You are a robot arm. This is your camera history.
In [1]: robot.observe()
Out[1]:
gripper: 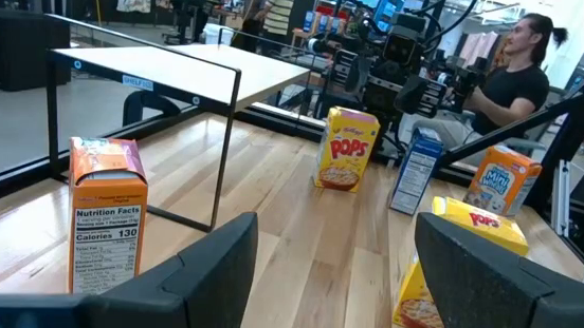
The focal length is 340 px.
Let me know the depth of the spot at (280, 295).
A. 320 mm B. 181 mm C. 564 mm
A. 320 mm
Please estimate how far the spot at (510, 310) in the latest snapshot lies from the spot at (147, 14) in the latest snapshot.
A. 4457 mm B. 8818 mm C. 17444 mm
A. 4457 mm
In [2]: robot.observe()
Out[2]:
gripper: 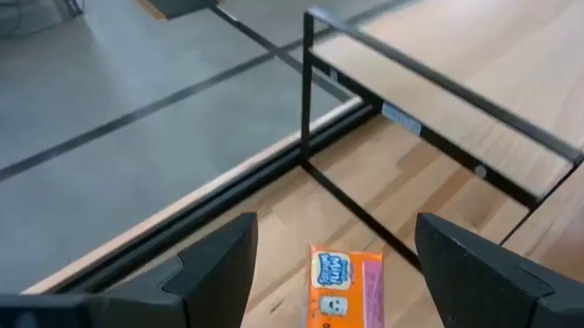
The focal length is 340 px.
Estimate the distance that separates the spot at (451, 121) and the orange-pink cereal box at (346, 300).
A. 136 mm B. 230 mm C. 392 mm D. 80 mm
A. 136 mm
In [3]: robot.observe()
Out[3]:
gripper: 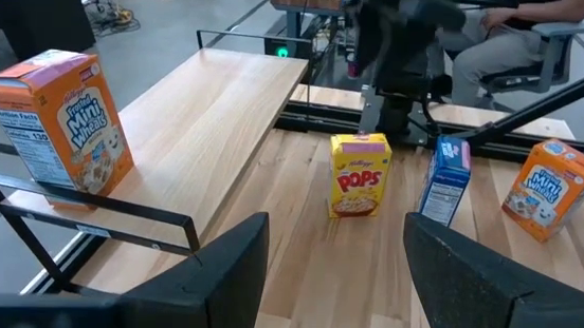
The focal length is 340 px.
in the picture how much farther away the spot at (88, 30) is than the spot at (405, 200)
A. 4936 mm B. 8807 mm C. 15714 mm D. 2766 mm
D. 2766 mm
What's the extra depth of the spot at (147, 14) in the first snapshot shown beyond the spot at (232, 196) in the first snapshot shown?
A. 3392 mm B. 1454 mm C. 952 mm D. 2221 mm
A. 3392 mm
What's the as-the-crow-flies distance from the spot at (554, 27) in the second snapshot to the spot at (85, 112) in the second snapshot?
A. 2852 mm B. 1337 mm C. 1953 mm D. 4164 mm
C. 1953 mm
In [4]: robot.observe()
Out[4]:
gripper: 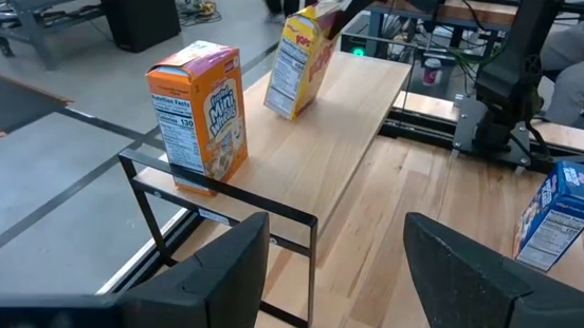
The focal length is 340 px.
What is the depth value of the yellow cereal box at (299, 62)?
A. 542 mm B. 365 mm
B. 365 mm
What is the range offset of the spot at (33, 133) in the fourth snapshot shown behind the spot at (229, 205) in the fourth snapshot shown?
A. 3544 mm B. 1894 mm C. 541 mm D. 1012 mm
B. 1894 mm
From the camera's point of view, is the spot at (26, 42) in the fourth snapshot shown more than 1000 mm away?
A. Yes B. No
A. Yes
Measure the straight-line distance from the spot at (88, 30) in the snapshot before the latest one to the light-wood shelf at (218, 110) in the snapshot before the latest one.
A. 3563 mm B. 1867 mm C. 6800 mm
A. 3563 mm
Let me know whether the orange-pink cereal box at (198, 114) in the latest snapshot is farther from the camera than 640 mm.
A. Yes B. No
B. No
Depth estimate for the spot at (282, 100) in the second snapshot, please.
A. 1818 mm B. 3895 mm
A. 1818 mm
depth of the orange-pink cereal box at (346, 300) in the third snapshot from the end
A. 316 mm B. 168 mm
B. 168 mm
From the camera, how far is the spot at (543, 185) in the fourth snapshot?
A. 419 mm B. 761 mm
A. 419 mm
